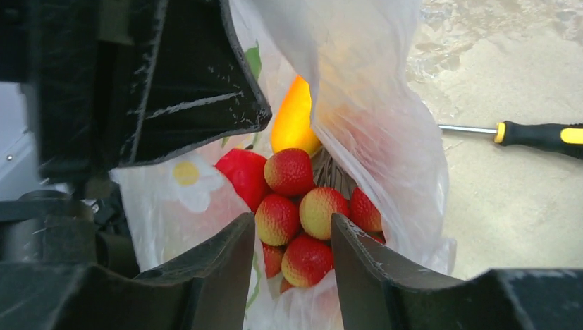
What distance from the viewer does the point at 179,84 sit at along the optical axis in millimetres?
106

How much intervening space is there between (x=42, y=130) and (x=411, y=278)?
0.322 feet

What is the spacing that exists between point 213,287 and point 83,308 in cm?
4.4

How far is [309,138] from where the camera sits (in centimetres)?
26.7

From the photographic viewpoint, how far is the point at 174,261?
8.6 cm

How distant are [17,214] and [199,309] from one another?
210mm

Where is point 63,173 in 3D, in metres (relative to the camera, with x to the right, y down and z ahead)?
(-0.066, 0.003, 0.088)

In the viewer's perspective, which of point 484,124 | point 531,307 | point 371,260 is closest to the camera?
point 531,307

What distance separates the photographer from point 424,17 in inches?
12.65

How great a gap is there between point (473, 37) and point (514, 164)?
13.5 centimetres

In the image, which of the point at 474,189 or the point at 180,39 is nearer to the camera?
the point at 180,39

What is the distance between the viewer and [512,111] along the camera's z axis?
267 millimetres

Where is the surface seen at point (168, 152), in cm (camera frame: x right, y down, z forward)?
(-4.8, -0.5, 11.9)

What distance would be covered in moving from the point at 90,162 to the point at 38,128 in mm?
16

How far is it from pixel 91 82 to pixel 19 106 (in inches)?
18.95

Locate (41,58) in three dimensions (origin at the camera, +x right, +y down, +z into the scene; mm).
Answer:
(-55, -24, 68)

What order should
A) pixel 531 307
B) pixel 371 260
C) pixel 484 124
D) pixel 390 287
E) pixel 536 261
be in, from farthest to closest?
pixel 484 124 > pixel 536 261 > pixel 371 260 > pixel 390 287 > pixel 531 307

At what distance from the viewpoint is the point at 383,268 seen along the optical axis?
0.260ft

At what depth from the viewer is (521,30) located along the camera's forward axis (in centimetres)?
28.7

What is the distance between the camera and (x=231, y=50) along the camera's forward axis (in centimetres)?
11.1

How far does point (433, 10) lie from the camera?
12.63 inches
